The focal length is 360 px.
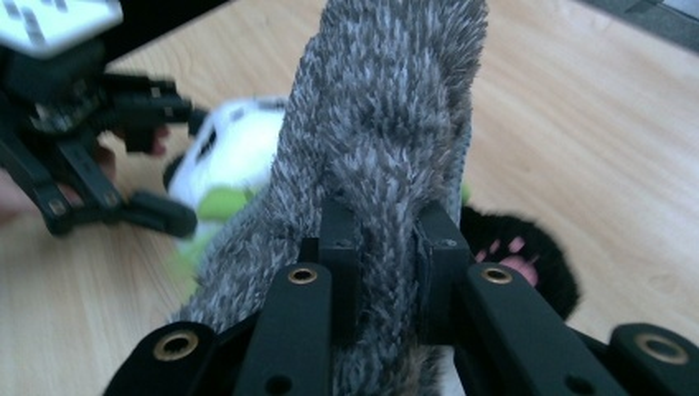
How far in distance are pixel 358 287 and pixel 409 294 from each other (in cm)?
1.2

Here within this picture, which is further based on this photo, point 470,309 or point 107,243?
point 107,243

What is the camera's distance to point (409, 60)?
0.084 metres

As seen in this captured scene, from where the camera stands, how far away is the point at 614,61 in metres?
0.309

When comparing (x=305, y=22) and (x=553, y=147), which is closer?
(x=553, y=147)

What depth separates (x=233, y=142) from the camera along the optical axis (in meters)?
0.192

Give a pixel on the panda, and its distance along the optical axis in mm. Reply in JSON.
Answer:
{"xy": [239, 149], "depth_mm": 190}

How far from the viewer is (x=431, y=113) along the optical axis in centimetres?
8.5

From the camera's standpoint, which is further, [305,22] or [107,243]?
[305,22]

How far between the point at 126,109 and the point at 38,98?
47mm

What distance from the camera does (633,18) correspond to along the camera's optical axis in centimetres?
123.4

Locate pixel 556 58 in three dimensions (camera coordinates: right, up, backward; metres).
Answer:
(0.187, 0.125, -0.320)

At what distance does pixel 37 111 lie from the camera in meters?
0.186

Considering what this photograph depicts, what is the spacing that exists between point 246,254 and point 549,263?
0.335ft

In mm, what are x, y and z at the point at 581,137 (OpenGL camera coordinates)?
(180, 46, -275)

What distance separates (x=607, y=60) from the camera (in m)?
0.310

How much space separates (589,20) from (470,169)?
209 mm

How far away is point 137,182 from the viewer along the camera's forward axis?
0.325 m
